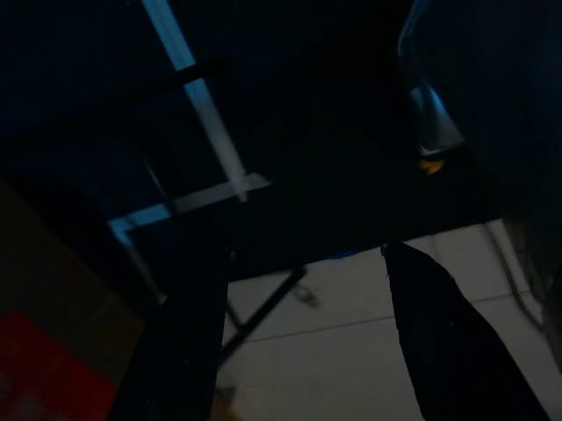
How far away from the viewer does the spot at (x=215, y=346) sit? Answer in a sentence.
It's 7.9 centimetres away.
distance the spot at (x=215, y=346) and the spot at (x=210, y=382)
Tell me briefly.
About 0.8 centimetres, straight-line.
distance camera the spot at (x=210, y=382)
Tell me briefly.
7.5 centimetres from the camera.
